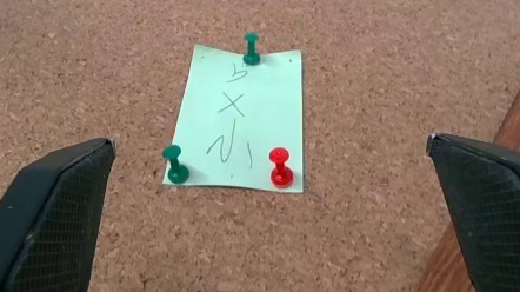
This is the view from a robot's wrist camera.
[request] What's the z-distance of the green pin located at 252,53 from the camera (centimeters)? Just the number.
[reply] 20.9
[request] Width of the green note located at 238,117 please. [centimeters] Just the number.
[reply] 4.9
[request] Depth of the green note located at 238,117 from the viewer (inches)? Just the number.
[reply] 7.3
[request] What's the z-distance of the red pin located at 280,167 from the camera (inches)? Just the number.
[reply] 6.4
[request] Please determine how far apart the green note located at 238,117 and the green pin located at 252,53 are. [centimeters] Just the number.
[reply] 3.7
